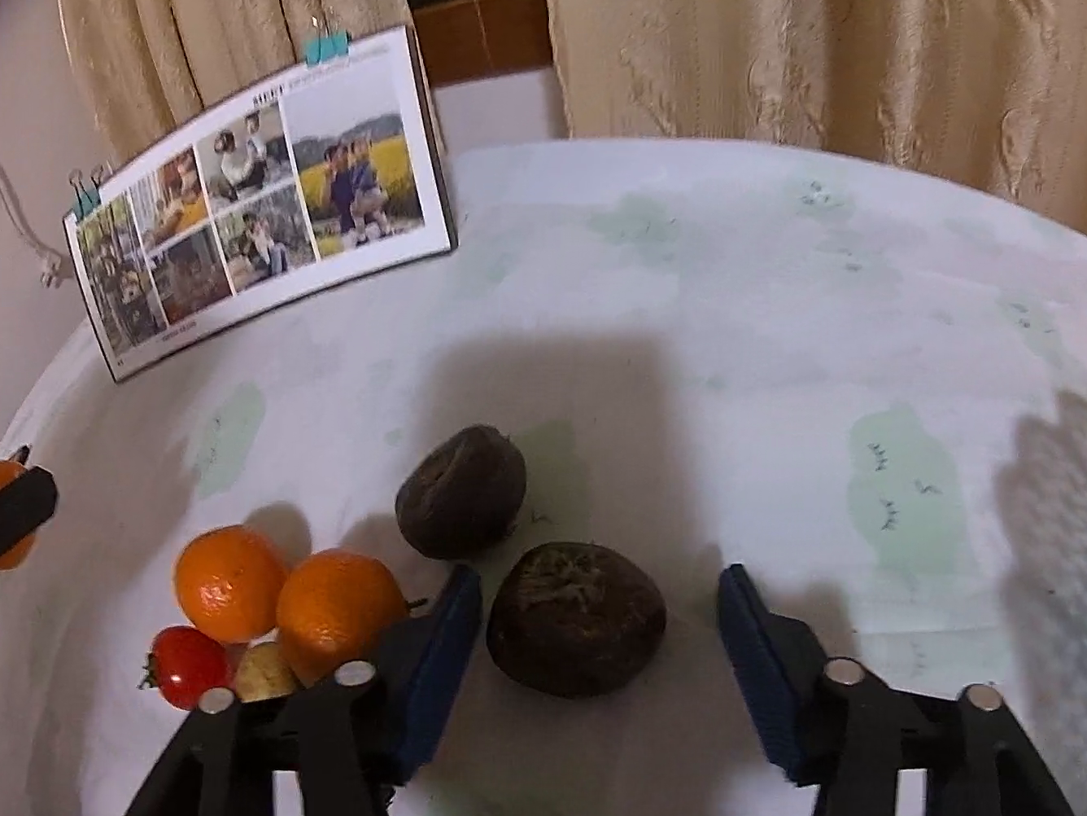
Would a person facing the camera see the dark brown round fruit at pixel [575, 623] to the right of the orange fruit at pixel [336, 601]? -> No
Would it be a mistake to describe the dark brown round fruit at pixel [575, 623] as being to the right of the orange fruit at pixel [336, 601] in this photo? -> No
